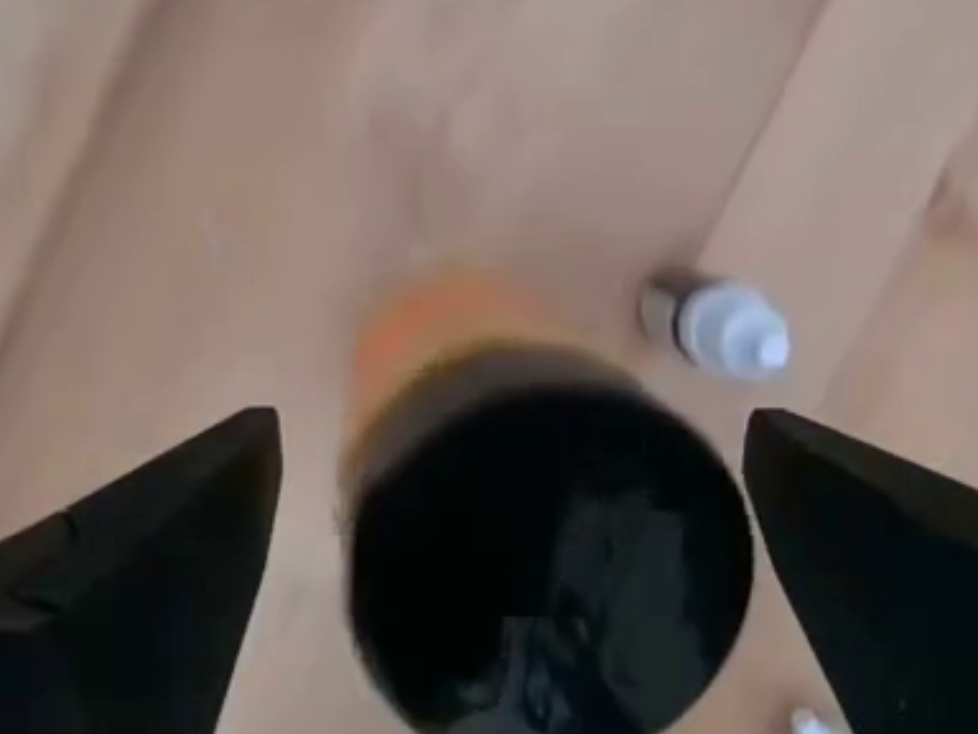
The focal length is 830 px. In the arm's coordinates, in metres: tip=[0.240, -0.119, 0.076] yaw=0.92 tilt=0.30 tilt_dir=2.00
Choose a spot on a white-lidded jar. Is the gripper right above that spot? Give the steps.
White-lidded jar: at (711, 317)
Where the gripper would land: (521, 451)
Error right in the image ≈ 0.053 m
Error up in the image ≈ 0.011 m
Image right, in the arm's axes = (cos(yaw), sin(yaw)) = (cos(0.92), sin(0.92)) = (0.606, 0.796)
Image up, in the arm's axes = (-sin(yaw), cos(yaw)) = (-0.796, 0.606)
Move = error right × image right + error up × image up = 0.053 × (0.606, 0.796) + 0.011 × (-0.796, 0.606) = (0.023, 0.049) m
Goal = tip + move = (0.240, -0.119) + (0.023, 0.049) = (0.263, -0.070) m
Distance to move = √(0.023² + 0.049²) = 0.054 m
Lined up (within 0.02 m)? 0.054 ≥ 0.02, so no
